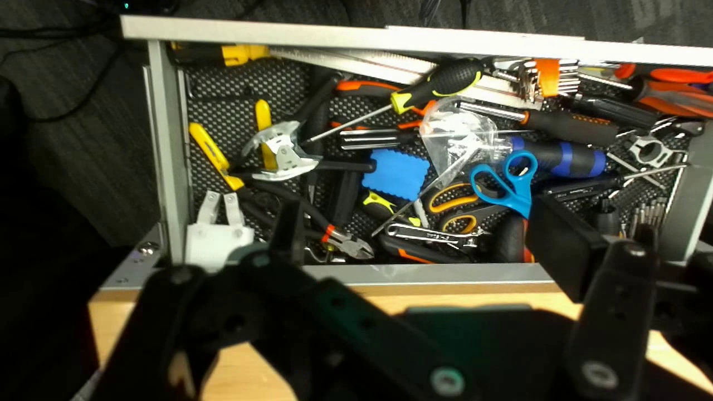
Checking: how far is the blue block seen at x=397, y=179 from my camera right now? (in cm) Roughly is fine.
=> 43 centimeters.
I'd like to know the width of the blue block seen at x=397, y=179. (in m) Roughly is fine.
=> 0.05 meters.
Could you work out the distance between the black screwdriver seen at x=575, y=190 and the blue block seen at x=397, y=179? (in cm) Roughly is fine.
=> 22 centimeters.
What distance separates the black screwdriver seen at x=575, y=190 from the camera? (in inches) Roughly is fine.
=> 19 inches.
